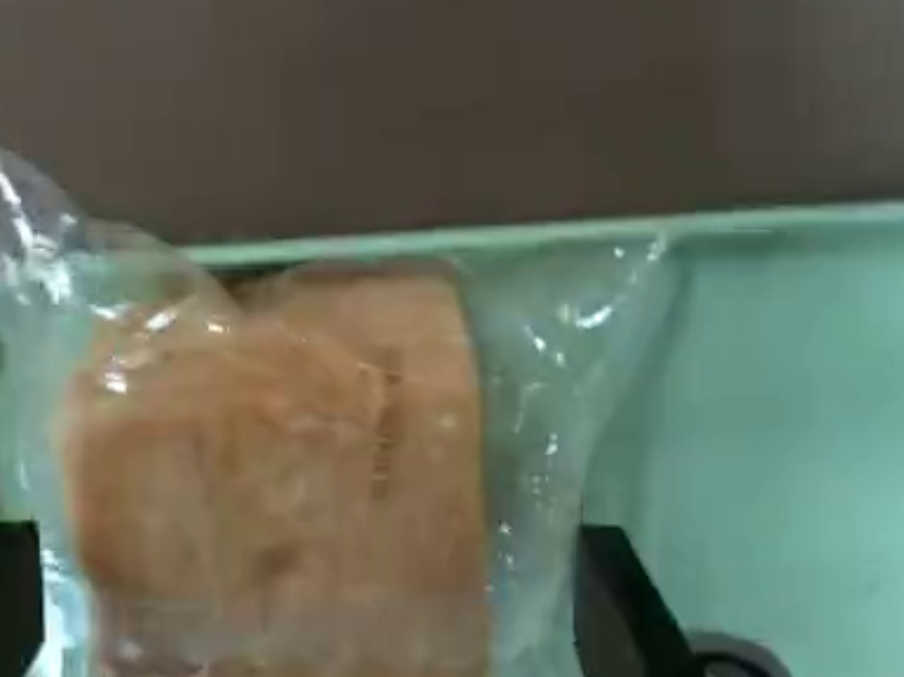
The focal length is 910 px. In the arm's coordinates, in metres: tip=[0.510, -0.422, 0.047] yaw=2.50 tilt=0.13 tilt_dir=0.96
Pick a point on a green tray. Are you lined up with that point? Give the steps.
Green tray: pixel (851, 469)
Going straight down, the gripper lands at: (314, 537)
Gap right in the picture ≈ 0.118 m
Gap up in the picture ≈ -0.012 m (measured in the arm's xy plane; from this camera angle, the point appears above the landing spot)
Picture right, in the arm's axes = (cos(yaw), sin(yaw)) = (cos(2.50), sin(2.50)) = (-0.801, 0.598)
Picture up, in the arm's axes = (-sin(yaw), cos(yaw)) = (-0.598, -0.801)
Move = gap right · picture right + gap up · picture up = 0.118 · (-0.801, 0.598) + (-0.012) · (-0.598, -0.801) = (-0.087, 0.080) m
New position = tip + move = (0.510, -0.422) + (-0.087, 0.080) = (0.423, -0.342) m
Distance to move = √((-0.087)² + 0.080²) = 0.118 m
Lined up (within 0.02 m)? 0.118 ≥ 0.02, so no
